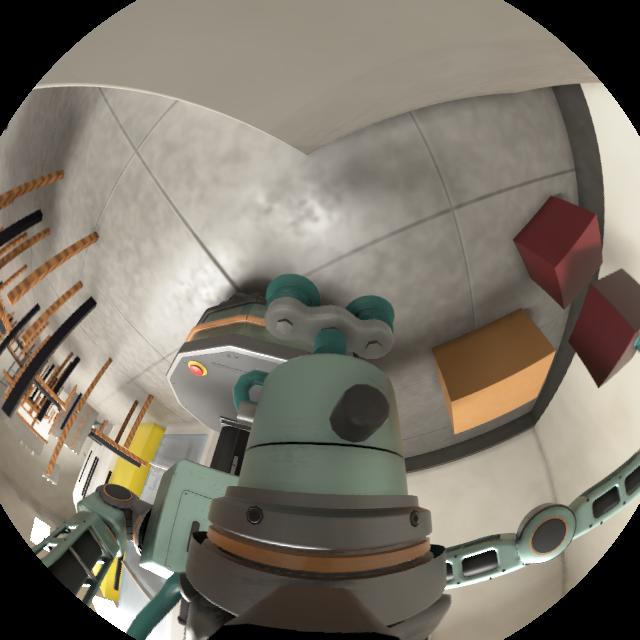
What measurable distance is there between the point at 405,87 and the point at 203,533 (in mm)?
367

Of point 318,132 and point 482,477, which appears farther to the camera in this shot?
point 482,477

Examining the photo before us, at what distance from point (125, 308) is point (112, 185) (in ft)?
1.65

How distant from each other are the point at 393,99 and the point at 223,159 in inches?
15.12

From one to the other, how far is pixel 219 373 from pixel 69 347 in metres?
2.01

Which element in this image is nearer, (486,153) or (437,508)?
(486,153)

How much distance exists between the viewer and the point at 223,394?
0.48 metres

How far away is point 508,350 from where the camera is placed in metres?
0.50

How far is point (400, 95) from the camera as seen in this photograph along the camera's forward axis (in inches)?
6.55

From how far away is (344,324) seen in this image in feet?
0.36

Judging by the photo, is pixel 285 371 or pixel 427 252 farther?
pixel 427 252

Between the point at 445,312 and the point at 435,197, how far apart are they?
340 mm

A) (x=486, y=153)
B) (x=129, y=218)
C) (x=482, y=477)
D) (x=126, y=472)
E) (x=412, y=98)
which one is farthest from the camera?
(x=126, y=472)

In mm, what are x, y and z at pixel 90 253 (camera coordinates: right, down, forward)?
(-918, -266, 517)

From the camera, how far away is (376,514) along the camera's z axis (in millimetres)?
29

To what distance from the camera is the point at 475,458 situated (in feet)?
3.81

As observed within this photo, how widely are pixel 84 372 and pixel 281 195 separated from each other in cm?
244.7

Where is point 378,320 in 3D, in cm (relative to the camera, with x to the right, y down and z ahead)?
(3.1, 0.0, 11.6)

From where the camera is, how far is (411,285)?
0.56 meters

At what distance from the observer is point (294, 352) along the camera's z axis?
1.323ft

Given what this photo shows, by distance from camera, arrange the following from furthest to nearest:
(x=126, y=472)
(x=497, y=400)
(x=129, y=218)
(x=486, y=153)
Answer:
(x=126, y=472) → (x=497, y=400) → (x=129, y=218) → (x=486, y=153)

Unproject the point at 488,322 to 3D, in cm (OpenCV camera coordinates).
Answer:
(57.3, 0.9, 60.6)

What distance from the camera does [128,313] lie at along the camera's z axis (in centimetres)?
69.2
